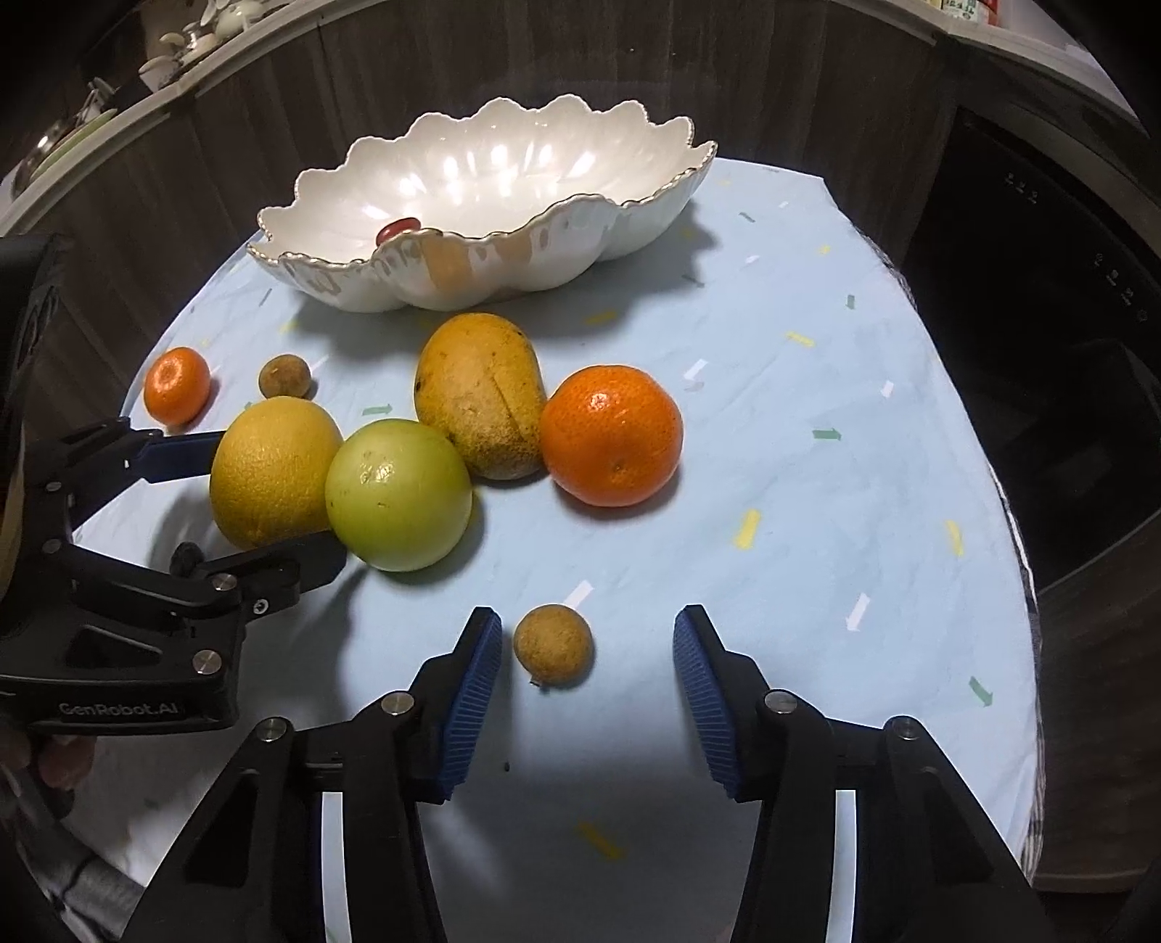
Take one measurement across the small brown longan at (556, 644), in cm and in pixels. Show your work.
Real size ≈ 2.1 cm
Edge pixels: (523, 668), (588, 624)
Size in the image = sqrt((588 - 523)^2 + (668 - 624)^2) = 78 px
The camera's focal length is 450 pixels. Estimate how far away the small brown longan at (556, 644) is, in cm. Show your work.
Depth = focal length * real size / size in the image = 450 * 2.1 / 78 = 12.1 cm
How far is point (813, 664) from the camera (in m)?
0.122
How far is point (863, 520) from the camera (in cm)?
14.4
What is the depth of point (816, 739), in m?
0.063
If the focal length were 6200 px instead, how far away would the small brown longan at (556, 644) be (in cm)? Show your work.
Depth = focal length * real size / size in the image = 6200 * 2.1 / 78 = 166.9 cm
